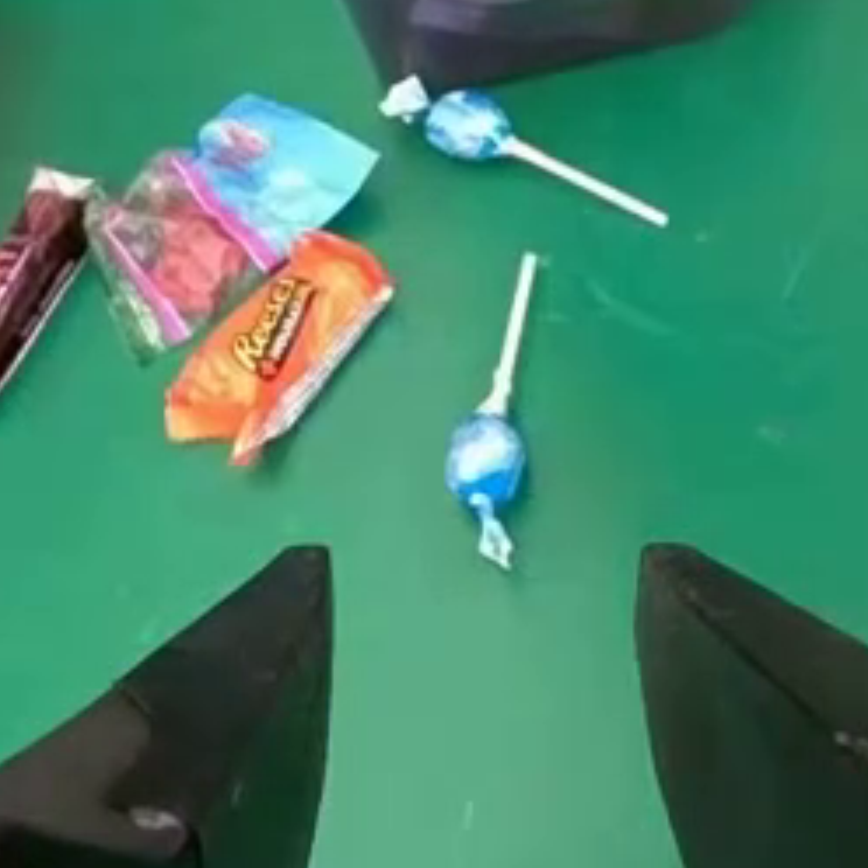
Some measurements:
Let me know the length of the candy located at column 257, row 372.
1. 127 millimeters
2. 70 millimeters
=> 2
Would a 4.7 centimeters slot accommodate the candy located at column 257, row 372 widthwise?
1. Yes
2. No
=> 1
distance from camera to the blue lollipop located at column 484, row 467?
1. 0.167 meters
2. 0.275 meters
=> 2
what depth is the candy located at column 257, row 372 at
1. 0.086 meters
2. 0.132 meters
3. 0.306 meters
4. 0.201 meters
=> 3
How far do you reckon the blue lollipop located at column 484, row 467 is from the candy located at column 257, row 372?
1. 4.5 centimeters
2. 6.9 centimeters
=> 2
